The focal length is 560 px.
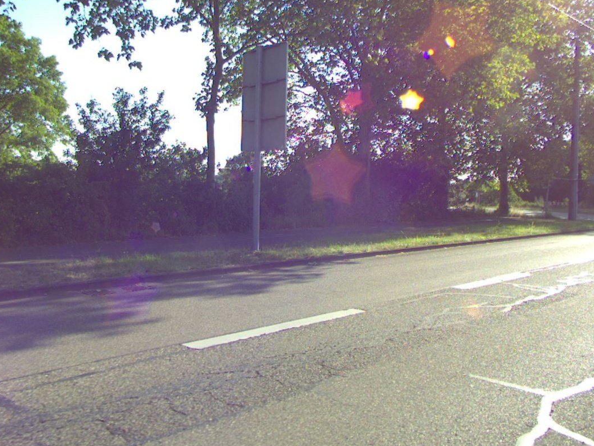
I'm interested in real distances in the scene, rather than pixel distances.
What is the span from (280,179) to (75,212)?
55.5 feet

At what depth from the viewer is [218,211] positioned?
64.6ft

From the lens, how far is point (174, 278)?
970 cm

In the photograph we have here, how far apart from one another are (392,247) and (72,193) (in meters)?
8.66

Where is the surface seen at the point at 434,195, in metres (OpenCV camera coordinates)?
(7.78, -1.61, 34.39)

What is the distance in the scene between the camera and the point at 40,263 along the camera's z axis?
9918 mm

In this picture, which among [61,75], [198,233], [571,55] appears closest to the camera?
[198,233]

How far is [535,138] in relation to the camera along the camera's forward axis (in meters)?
39.5

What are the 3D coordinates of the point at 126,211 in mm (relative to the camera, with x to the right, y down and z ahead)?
(-5152, -297, 16424)

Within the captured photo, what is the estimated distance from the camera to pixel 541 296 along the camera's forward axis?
9.22 meters

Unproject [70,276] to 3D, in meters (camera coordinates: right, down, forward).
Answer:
(-3.61, 0.85, 8.54)

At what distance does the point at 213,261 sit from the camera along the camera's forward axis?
10.9 meters

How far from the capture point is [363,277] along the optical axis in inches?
413

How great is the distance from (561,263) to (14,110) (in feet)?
139

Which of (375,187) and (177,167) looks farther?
(375,187)

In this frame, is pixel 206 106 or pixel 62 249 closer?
pixel 62 249

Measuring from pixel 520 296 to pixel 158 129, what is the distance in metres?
14.5

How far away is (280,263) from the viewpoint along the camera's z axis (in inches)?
475

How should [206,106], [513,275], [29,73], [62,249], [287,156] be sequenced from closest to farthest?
[513,275] < [62,249] < [206,106] < [287,156] < [29,73]

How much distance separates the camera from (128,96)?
1908cm

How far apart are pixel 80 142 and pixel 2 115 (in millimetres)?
31288

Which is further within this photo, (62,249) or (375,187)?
(375,187)

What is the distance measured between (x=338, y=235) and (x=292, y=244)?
368 cm
